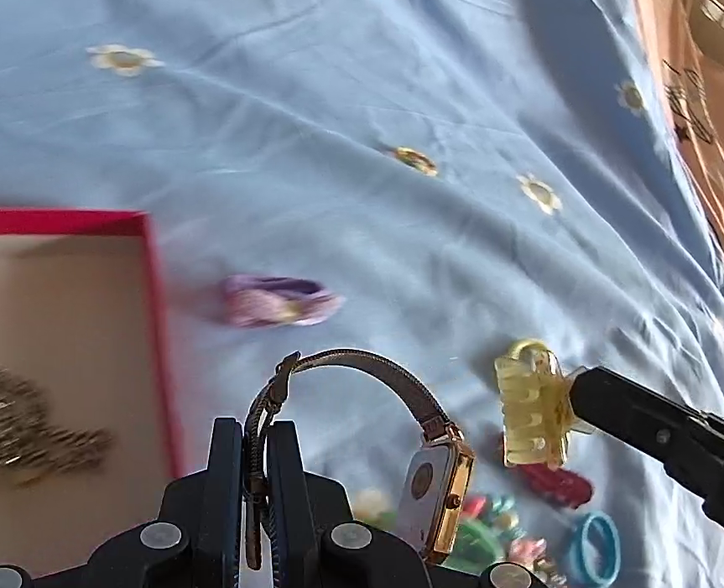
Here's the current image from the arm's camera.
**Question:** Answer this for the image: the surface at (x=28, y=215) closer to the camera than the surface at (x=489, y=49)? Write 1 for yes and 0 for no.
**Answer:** 1

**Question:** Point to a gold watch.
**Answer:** (x=435, y=491)

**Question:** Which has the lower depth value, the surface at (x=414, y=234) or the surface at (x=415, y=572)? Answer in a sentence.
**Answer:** The surface at (x=415, y=572) is closer.

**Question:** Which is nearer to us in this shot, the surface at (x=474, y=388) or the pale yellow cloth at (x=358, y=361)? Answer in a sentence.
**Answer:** I don't see the pale yellow cloth anywhere in the frame.

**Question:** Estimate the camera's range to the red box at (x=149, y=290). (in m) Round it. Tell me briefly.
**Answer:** Approximately 0.19 meters.

